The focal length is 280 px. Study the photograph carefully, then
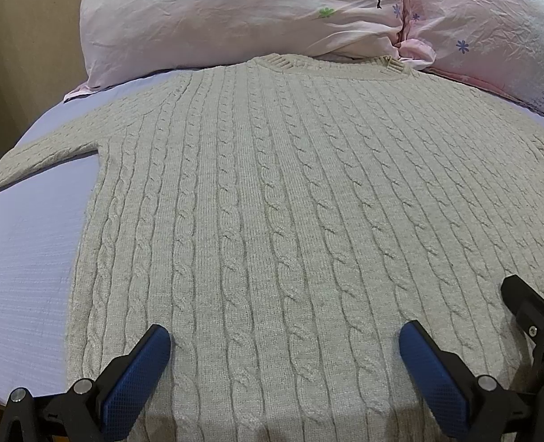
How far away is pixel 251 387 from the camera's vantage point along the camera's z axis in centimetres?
9.7

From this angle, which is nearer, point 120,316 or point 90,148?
point 120,316

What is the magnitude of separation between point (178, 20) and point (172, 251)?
379mm

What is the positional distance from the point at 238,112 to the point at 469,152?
214 millimetres

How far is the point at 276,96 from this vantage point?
0.851 ft

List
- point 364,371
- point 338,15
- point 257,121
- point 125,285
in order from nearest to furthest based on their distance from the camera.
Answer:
point 364,371 < point 125,285 < point 257,121 < point 338,15

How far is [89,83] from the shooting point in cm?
38.9

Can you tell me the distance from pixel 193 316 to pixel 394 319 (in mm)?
94

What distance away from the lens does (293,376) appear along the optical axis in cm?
10.0

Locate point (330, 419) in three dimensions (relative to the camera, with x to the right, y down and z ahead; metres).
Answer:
(0.023, 0.079, 0.087)

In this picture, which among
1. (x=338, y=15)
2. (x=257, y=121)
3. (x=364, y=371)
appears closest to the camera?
(x=364, y=371)

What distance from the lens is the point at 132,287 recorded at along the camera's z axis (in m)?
0.13

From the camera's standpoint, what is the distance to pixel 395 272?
0.419ft

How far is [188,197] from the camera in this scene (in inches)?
6.66

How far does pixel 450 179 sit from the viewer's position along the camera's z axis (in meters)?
0.17

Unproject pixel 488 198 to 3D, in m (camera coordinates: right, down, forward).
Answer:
(0.160, -0.021, 0.158)

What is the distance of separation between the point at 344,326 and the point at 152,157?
0.19 meters

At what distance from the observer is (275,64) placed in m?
0.33

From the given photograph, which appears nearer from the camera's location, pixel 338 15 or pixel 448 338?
pixel 448 338

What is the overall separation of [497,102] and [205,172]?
438mm

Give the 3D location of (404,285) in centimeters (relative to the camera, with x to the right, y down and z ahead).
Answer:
(6.6, 3.1, 12.3)

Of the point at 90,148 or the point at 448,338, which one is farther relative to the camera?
the point at 90,148

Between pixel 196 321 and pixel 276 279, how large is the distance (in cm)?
4.3
